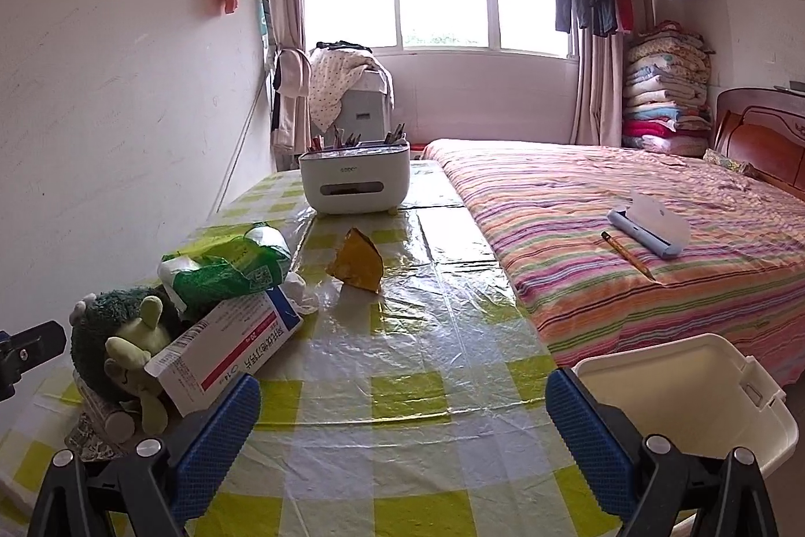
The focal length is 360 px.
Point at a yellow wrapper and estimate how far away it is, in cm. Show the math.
Location: (357, 263)
Opposite edges: (338, 249), (383, 275)
Size in the image = sqrt((383 - 338)^2 + (275 - 249)^2) = 52 px
True size ≈ 5.9 cm
Depth = focal length * true size / size in the image = 360 * 5.9 / 52 = 40.8 cm
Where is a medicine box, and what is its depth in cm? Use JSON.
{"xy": [229, 347], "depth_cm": 24.8}
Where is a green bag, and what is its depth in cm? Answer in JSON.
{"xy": [229, 266], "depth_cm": 27.5}
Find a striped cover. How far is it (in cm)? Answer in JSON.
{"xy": [576, 273], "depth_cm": 41.3}
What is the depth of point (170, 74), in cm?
75.6
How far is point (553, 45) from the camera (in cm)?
237.6
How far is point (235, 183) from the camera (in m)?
1.259
